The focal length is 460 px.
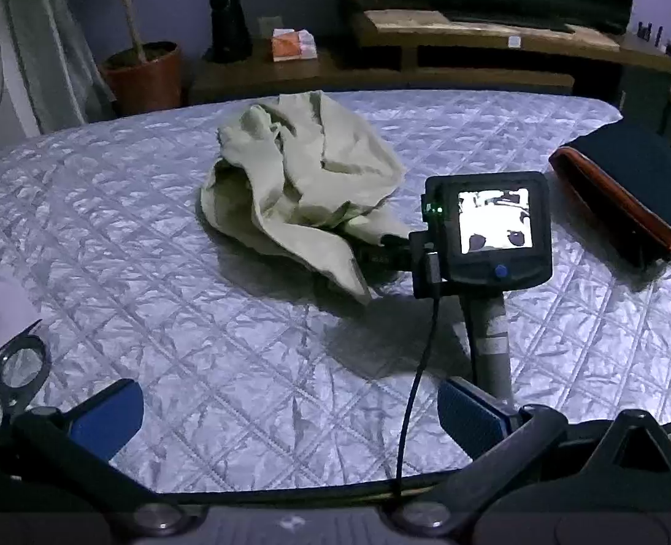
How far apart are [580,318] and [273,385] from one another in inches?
11.83

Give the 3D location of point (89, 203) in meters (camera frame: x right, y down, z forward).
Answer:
(-0.334, -0.097, 0.556)

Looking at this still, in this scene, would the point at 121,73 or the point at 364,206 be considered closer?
the point at 364,206

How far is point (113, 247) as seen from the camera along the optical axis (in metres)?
0.490

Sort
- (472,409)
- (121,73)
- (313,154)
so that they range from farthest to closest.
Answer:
(121,73)
(313,154)
(472,409)

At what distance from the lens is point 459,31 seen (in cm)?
104.9

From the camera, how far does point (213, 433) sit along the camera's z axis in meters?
0.334

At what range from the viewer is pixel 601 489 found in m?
0.060

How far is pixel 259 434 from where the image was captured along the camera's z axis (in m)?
0.335

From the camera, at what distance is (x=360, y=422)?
342 mm

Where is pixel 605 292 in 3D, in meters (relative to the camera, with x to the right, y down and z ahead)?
(0.289, 0.019, 0.429)

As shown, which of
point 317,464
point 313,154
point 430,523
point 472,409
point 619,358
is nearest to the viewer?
point 430,523

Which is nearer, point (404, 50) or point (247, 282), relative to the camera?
point (247, 282)

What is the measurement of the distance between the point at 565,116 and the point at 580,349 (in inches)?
19.55

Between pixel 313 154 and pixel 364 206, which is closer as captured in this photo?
pixel 364 206

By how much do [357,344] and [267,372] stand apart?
8.1cm

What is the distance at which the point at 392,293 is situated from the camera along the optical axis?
0.433 meters

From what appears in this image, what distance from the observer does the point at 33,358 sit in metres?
0.375

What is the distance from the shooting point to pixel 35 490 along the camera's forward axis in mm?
55

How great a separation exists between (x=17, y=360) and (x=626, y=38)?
1.790 m

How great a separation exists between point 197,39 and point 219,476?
1.454 meters

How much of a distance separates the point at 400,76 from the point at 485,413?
115.0 centimetres

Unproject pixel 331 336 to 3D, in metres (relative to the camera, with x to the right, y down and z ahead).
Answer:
(-0.003, 0.056, 0.401)
